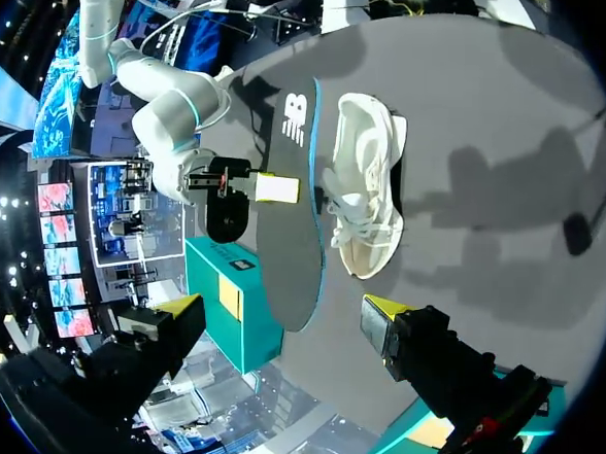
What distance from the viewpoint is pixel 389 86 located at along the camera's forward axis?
31.2cm

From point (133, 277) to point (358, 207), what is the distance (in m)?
6.537

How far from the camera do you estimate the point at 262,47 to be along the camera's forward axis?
159.6 centimetres

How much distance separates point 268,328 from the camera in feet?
1.685

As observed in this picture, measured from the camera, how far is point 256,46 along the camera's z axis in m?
1.649

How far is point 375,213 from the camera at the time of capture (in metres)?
0.273

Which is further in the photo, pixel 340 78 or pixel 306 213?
pixel 340 78

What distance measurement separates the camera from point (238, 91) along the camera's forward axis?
0.606m

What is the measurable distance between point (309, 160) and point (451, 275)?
289mm

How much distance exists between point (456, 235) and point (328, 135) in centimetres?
30.4

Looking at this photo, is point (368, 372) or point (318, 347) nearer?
point (368, 372)

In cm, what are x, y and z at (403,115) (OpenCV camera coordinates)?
(17.3, -18.7, 30.8)

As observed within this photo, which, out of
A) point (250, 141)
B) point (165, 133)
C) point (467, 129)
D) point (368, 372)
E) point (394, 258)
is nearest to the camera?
point (467, 129)

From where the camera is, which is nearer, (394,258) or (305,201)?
(305,201)

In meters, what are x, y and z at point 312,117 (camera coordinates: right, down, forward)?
(0.009, -0.096, 0.175)

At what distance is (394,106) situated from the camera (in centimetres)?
31.5

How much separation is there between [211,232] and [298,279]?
0.433ft

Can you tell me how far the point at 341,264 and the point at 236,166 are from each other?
0.282 m

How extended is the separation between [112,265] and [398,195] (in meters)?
6.394

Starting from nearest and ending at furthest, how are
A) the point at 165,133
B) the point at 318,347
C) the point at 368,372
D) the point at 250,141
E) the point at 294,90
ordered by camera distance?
1. the point at 294,90
2. the point at 165,133
3. the point at 368,372
4. the point at 318,347
5. the point at 250,141

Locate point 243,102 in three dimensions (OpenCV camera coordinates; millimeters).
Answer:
(-184, -394, 592)

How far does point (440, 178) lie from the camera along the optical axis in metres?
0.285

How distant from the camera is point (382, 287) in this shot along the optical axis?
370mm
